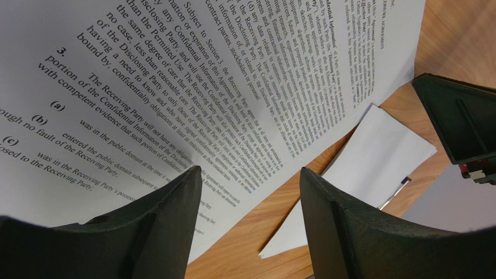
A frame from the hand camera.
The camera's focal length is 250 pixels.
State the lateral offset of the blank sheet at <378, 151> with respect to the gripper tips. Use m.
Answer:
It comes to 0.157 meters to the right.
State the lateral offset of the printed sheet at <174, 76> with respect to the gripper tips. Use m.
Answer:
It comes to 0.035 meters to the left.
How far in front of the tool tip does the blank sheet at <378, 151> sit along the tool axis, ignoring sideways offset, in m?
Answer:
Roughly 0.111 meters.
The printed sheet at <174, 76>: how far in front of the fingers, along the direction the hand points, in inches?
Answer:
Something like 0.7 inches.
